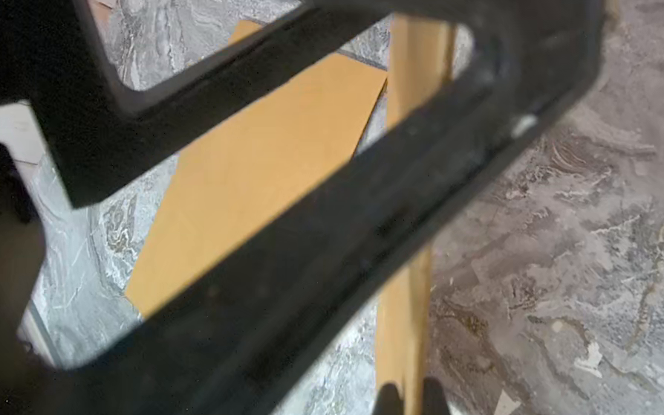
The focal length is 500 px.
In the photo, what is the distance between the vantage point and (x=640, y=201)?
0.704 ft

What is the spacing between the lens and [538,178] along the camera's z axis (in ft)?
0.812

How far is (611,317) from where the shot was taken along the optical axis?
219 mm

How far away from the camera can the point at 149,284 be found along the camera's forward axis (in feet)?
1.474

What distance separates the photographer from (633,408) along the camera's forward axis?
21.0 cm

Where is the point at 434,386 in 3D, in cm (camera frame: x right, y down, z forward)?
(1.9, 3.0, 9.4)

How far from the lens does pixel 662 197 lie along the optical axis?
0.684 ft

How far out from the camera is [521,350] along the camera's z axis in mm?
244

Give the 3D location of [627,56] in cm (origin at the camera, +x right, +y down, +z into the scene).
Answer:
(14.9, -7.0, 22.3)

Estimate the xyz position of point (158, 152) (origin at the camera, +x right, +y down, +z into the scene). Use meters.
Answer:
(-0.034, -0.011, 0.107)

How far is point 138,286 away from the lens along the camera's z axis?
18.04 inches

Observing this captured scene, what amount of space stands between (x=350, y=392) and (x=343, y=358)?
1.8cm

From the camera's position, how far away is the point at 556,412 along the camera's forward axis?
231mm
